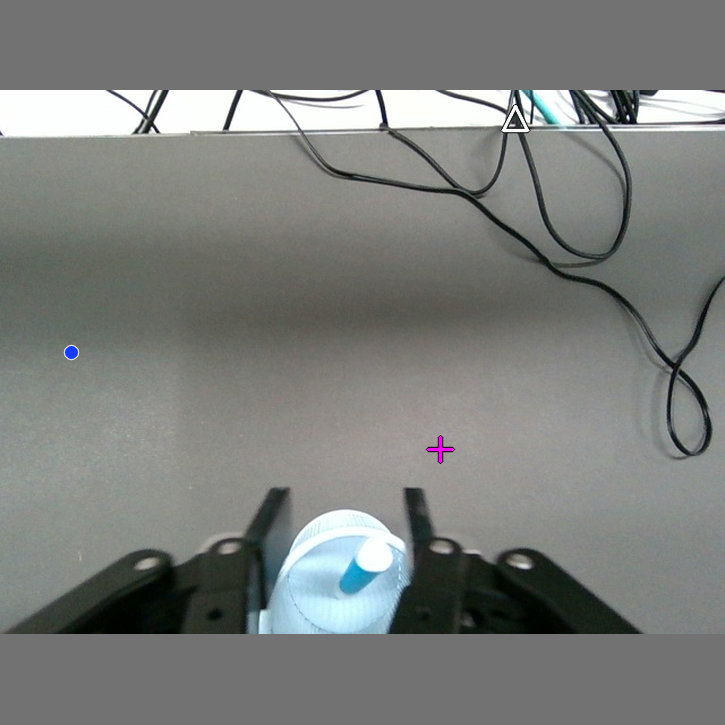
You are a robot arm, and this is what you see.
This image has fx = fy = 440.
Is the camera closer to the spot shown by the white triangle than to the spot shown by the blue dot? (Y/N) N
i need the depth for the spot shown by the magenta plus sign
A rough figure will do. 33 cm
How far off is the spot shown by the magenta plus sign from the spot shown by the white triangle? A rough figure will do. 32 cm
